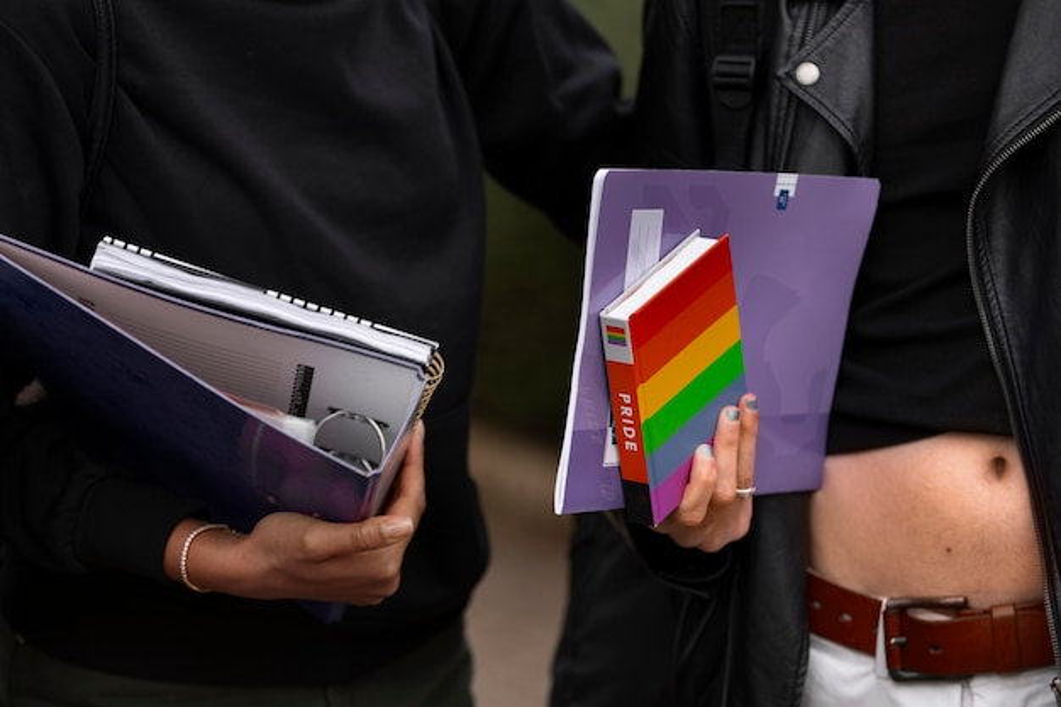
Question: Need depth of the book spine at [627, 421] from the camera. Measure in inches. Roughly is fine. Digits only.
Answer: 61

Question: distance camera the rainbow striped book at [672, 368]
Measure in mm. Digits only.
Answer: 1551

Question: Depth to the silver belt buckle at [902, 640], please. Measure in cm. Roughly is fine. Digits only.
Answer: 169

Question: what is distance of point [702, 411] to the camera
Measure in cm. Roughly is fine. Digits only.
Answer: 160

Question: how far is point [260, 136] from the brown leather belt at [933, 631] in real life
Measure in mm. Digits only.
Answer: 636

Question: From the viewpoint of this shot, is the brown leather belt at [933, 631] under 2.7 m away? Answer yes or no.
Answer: yes

